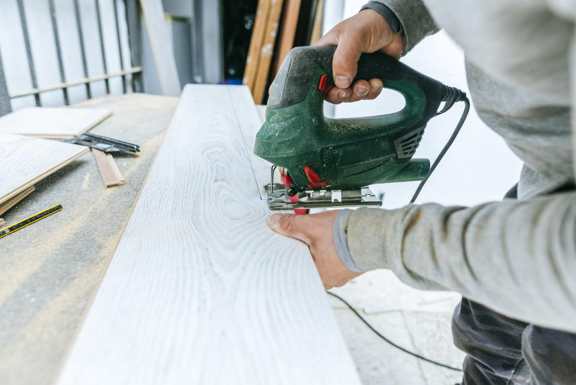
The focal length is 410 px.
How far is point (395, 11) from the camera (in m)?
0.469
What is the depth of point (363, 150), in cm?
47.6
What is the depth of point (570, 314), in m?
0.234
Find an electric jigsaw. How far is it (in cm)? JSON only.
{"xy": [345, 142], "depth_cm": 46.1}
